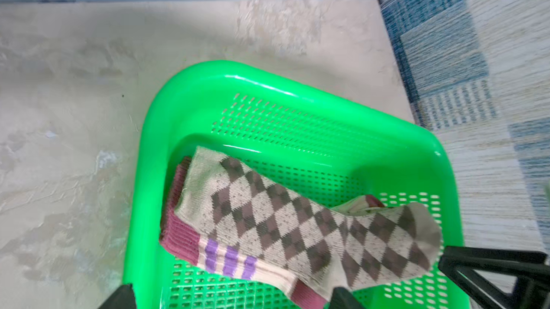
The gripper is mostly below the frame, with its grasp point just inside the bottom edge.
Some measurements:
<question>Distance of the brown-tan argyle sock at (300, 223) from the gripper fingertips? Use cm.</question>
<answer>About 16.7 centimetres straight-line.</answer>
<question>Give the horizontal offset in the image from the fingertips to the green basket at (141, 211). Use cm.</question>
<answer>For the green basket at (141, 211): 5.7 centimetres left.</answer>
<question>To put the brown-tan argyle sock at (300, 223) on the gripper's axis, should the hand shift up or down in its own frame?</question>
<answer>The gripper should go down.</answer>
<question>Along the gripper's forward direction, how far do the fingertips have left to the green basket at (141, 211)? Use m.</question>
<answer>Close to 0.053 metres.</answer>
